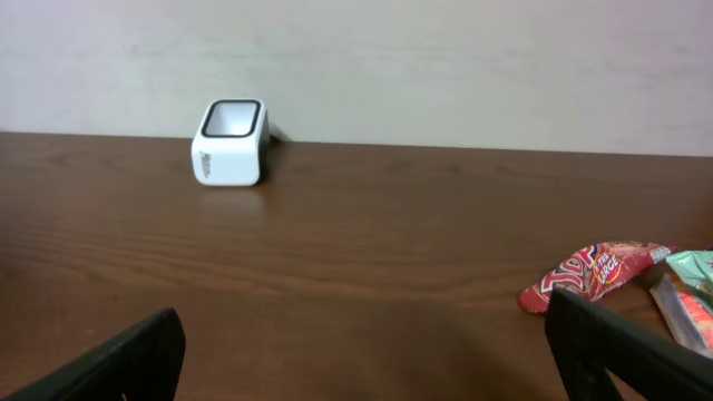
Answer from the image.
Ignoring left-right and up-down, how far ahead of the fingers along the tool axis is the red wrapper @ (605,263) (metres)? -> Something like 0.199 metres.
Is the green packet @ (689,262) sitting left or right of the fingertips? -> Going by the photo, right.
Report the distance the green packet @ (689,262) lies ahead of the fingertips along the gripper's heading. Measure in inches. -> 6.3 inches along the approach axis.
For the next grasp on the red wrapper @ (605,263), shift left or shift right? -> Pretty sure it's right.
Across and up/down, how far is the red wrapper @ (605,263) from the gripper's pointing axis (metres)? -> Shift 0.226 metres right and 0.116 metres down.
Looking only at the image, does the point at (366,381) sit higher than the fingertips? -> No.
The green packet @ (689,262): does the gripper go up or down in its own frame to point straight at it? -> It's down.
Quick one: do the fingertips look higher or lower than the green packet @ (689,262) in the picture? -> The fingertips are lower in the picture.
